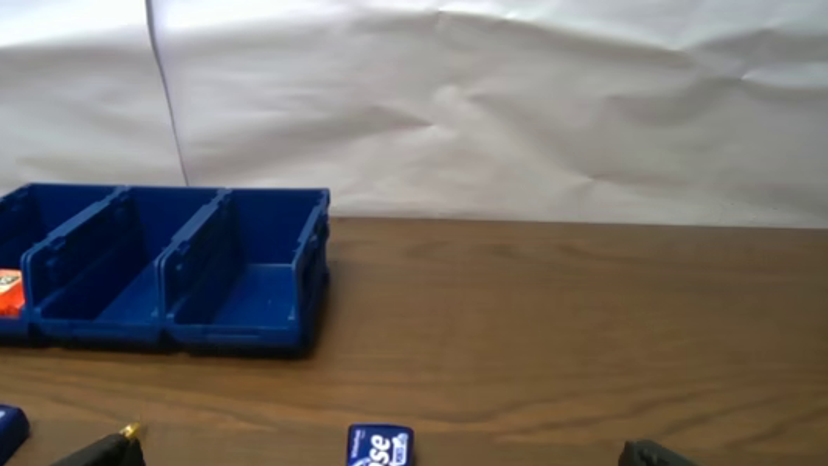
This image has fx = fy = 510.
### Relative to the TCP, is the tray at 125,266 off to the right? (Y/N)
N

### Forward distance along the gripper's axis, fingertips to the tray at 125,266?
34.3 centimeters

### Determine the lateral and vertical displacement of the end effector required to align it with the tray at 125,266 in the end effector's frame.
left: 24.8 centimeters and down: 13.4 centimeters

